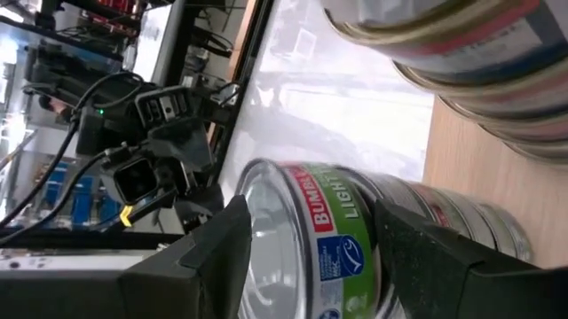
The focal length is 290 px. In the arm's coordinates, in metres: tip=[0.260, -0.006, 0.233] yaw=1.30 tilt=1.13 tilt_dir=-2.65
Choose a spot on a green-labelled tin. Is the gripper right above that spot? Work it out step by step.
Green-labelled tin: pixel (311, 239)
Where the gripper would land: (315, 209)
Error right in the picture ≈ 0.010 m
Error up in the picture ≈ -0.013 m
Picture right, in the arm's axes = (cos(yaw), sin(yaw)) = (cos(1.30), sin(1.30)) = (0.267, 0.964)
Picture up, in the arm's axes = (-sin(yaw), cos(yaw)) = (-0.964, 0.267)
Move = error right × picture right + error up × picture up = 0.010 × (0.267, 0.964) + (-0.013) × (-0.964, 0.267) = (0.015, 0.006) m
New position = tip + move = (0.260, -0.006) + (0.015, 0.006) = (0.275, 0.000) m
Length of the move = √(0.015² + 0.006²) = 0.016 m
Lined up (within 0.02 m)? 0.016 < 0.02, so yes
